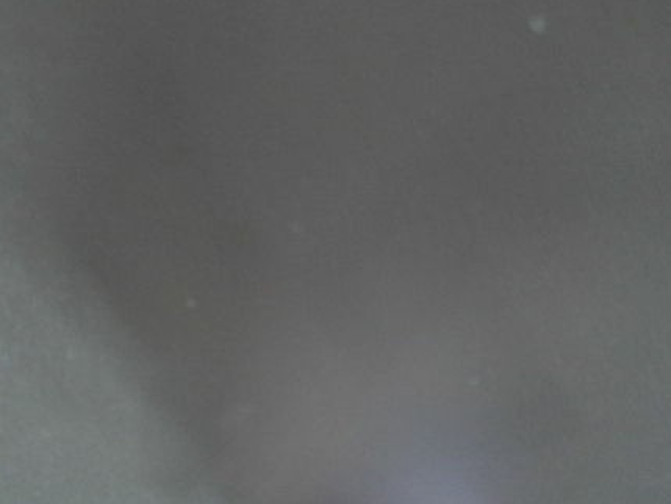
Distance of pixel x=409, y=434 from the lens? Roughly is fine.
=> Looks like 12 centimeters.
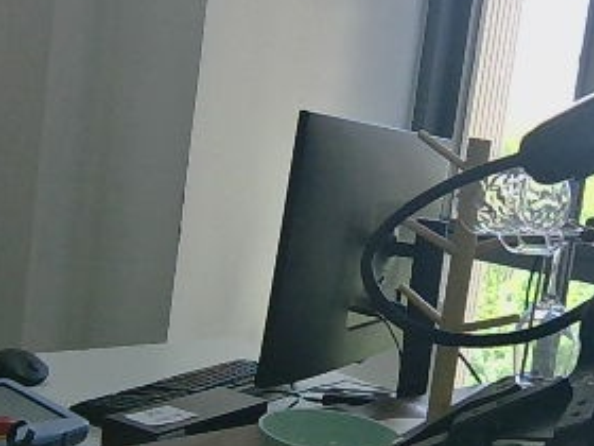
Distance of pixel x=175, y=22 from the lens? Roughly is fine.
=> Looks like 265 centimeters.
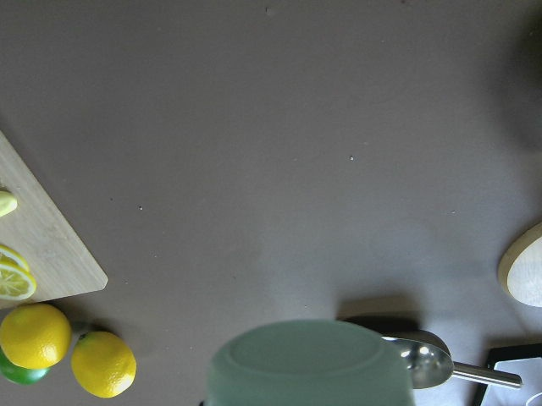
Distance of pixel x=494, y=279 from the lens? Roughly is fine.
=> Looks like 45 centimeters.
